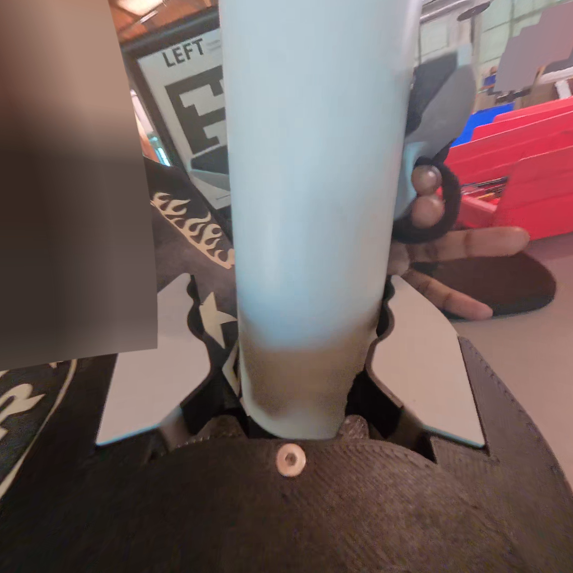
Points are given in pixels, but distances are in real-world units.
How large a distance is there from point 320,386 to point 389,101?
0.10m

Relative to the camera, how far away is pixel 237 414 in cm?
18.0

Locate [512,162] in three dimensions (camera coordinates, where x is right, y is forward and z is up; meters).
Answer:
(0.385, 0.424, 0.211)

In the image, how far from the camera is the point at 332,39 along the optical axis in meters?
0.07

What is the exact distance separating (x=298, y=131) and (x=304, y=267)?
42mm

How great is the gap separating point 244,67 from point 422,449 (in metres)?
0.12

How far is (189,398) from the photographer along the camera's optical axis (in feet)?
0.21

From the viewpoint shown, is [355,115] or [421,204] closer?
[355,115]

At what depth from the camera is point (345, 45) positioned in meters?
0.07

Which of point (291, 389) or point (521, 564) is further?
point (291, 389)

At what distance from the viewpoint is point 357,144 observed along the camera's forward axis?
0.08 m

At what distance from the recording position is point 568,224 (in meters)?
0.29

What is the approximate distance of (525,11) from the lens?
4033 millimetres

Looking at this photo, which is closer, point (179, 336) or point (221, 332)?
point (179, 336)

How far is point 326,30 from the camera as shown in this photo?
68 millimetres

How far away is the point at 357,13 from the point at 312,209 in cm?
5.1

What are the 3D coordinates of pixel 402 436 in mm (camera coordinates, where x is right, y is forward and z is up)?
(30, 63, -39)

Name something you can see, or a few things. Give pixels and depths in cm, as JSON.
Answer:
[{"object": "square-patterned marker card", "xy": [192, 118], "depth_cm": 46.3}]
